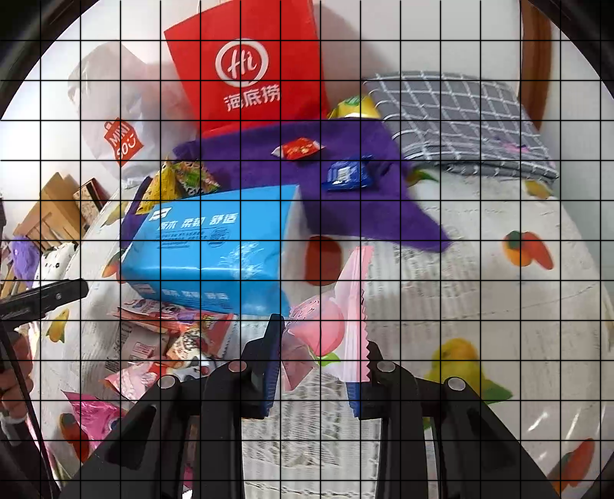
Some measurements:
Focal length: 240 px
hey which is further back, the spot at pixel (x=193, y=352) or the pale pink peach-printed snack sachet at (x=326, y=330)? spot at pixel (x=193, y=352)
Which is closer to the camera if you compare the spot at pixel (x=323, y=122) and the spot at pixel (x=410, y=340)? spot at pixel (x=410, y=340)
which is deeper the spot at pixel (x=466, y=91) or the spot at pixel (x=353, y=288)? spot at pixel (x=466, y=91)
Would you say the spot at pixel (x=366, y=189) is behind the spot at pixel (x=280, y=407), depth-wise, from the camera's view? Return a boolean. True
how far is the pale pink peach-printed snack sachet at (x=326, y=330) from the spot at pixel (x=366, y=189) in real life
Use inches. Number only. 7.7
